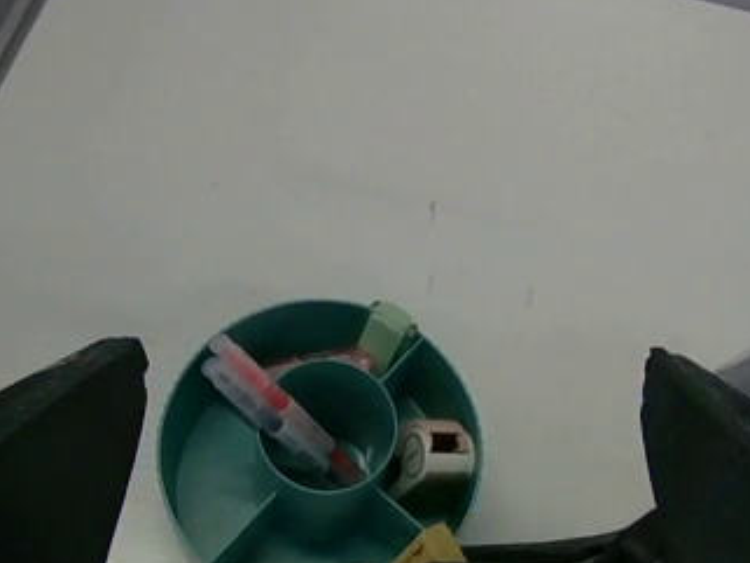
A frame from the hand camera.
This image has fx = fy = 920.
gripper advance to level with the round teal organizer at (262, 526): 3.6 inches
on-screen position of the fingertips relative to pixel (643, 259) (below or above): below
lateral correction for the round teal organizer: left
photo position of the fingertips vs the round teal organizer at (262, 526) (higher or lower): higher
